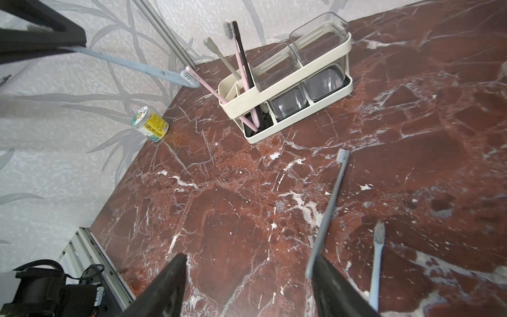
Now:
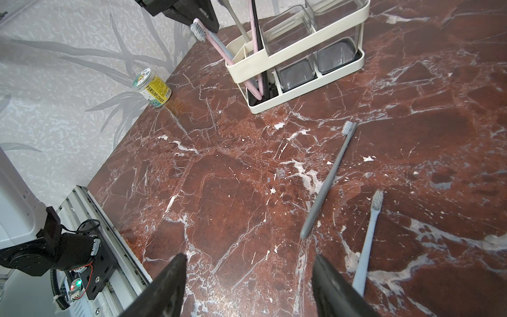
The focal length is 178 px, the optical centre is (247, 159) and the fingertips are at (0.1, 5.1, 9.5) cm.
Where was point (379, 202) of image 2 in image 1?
[381, 236]
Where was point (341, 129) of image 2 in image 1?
[336, 157]
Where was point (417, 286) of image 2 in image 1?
out of view
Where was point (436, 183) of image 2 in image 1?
[436, 211]
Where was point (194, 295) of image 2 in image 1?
out of view
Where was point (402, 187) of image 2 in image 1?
[403, 216]
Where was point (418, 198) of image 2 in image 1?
[421, 228]
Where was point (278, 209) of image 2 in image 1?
[281, 245]
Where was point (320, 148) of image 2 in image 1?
[317, 178]
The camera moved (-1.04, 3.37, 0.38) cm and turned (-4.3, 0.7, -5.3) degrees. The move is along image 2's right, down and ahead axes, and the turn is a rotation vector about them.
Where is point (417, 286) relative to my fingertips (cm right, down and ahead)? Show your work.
Same point in image 1: out of view, so can't triangulate
Depth by eye ≈ 17.8 cm
Right of the camera ≈ 17.1 cm
Down from the camera ≈ 11.8 cm
Offset = (right, down, depth) - fingertips = (17.1, 11.8, 17.8) - (0.1, 5.1, 9.5) = (17.0, 6.7, 8.3) cm
Would closing now pinch that exact spot? no
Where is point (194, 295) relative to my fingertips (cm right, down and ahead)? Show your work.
Same point in image 1: out of view, so can't triangulate
Depth by eye ≈ 26.8 cm
Right of the camera ≈ -7.9 cm
Down from the camera ≈ 19.1 cm
Offset = (right, down, depth) - fingertips = (-7.9, 19.1, 26.8) - (0.1, 5.1, 9.5) = (-8.0, 14.0, 17.3) cm
Would closing now pinch that exact spot? no
